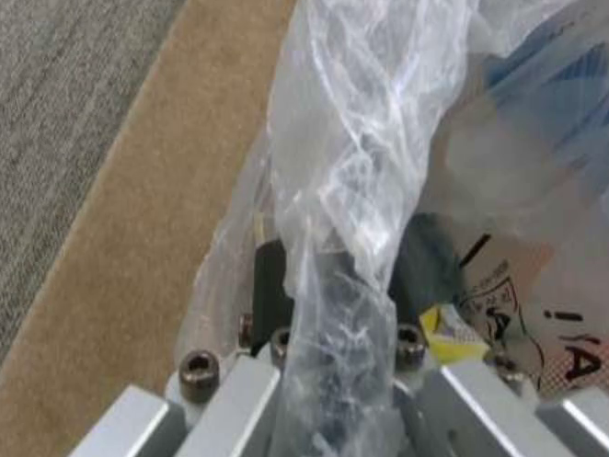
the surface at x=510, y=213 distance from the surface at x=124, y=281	14 inches
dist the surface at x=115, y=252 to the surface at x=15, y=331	4 inches
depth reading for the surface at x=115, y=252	17 inches
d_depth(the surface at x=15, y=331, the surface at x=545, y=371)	6 inches
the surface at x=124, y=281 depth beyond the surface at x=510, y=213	8 inches
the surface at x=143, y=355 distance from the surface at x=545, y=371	13 inches
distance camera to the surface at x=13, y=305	16 inches
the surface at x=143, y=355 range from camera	17 inches
